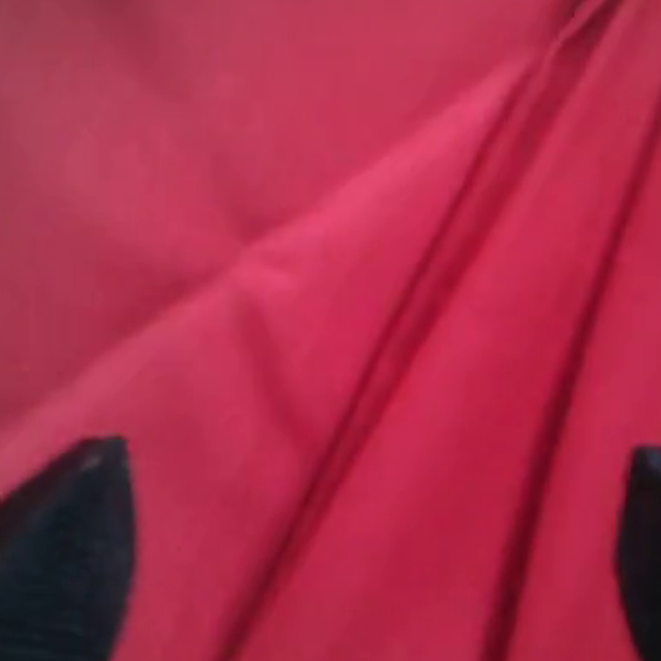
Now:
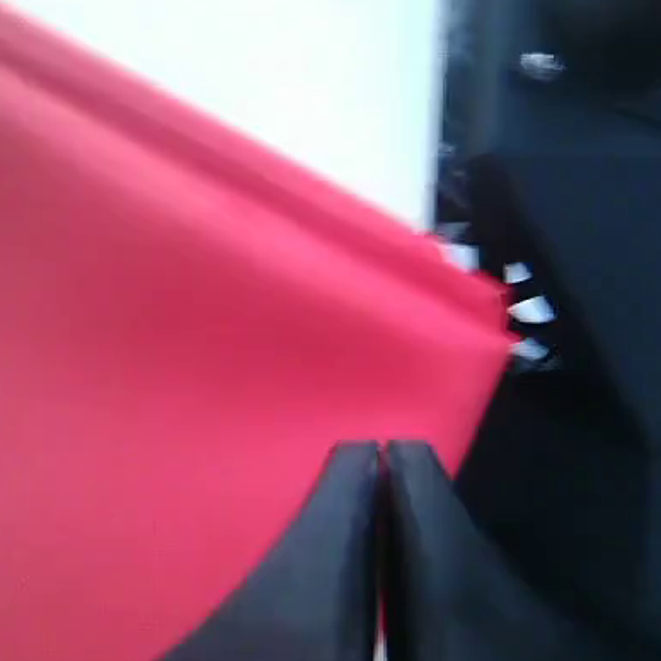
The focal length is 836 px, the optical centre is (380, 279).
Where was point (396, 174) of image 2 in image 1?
out of view
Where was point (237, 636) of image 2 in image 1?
on the gripper
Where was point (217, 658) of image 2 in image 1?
on the gripper
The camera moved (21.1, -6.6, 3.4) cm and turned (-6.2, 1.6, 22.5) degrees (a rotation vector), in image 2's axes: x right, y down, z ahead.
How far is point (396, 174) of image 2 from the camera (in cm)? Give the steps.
Match in image 1: out of view, so can't triangulate
Depth by eye ≈ 26.9 cm
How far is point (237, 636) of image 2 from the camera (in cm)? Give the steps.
Match in image 1: it moves with the camera, so can't triangulate
Depth by eye ≈ 7.0 cm
